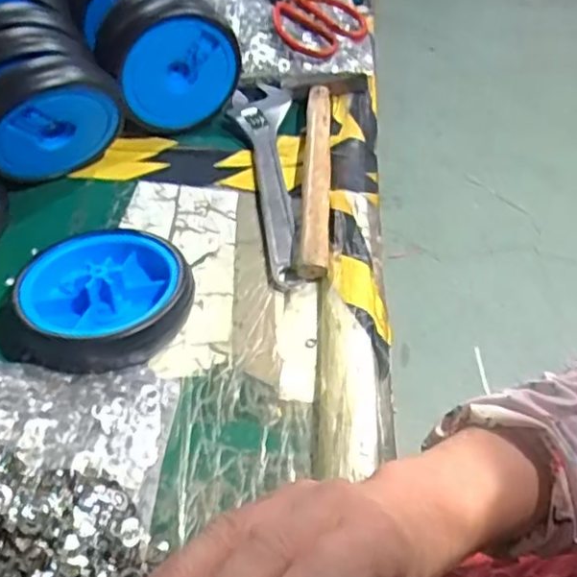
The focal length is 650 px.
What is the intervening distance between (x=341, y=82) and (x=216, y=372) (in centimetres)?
39.5

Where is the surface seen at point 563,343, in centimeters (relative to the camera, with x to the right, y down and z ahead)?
(63.1, 12.6, 148.2)

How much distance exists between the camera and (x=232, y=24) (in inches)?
30.13

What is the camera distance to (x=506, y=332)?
1429 mm

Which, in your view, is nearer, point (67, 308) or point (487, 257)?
point (67, 308)

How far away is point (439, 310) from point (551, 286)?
0.923ft

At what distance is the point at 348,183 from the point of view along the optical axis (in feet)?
2.066

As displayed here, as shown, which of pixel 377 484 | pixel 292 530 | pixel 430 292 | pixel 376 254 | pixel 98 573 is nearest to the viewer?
pixel 292 530

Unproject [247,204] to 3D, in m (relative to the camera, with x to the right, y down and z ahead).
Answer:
(-0.040, -0.082, 0.628)

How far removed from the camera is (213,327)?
1.736 ft

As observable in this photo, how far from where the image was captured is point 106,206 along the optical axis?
62.2 cm

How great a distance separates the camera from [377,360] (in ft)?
1.631

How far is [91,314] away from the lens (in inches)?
19.95

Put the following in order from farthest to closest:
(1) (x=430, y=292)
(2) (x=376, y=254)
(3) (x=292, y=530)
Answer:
1. (1) (x=430, y=292)
2. (2) (x=376, y=254)
3. (3) (x=292, y=530)

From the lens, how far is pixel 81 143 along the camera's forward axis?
2.012 feet

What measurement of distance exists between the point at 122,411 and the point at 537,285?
1245 millimetres

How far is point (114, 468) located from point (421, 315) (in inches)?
42.26

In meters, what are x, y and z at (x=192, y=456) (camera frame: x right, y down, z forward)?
(-0.065, 0.114, 0.458)

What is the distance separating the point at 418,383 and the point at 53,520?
99.1 cm

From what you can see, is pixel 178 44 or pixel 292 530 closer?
pixel 292 530

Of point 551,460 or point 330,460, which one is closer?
point 551,460

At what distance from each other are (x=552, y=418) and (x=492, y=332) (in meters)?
1.126

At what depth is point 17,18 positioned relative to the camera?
0.587 meters
